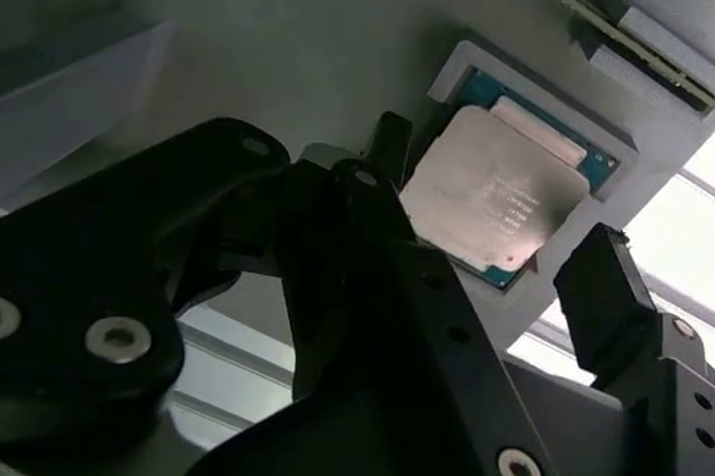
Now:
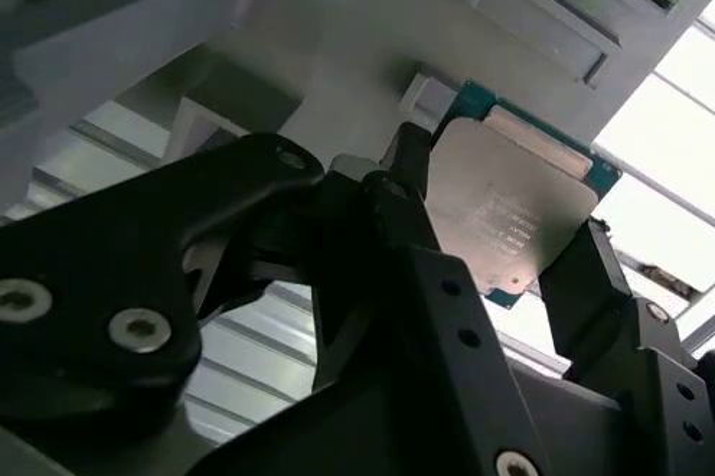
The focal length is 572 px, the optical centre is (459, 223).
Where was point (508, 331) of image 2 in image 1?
hidden
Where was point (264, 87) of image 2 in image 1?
hidden
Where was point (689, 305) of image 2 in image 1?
out of view
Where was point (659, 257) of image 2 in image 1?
hidden
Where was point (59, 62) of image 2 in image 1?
out of view
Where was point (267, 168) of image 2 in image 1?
on the gripper
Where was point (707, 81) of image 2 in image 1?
out of view
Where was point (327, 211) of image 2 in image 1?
on the gripper
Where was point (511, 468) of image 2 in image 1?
on the gripper
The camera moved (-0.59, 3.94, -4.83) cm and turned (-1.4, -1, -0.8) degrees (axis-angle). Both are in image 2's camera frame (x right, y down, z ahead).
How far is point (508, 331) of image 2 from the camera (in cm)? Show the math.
In image 1: hidden, so can't triangulate
Depth by eye ≈ 30.4 cm
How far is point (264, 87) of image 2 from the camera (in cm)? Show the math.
In image 1: hidden, so can't triangulate
Depth by eye ≈ 22.9 cm
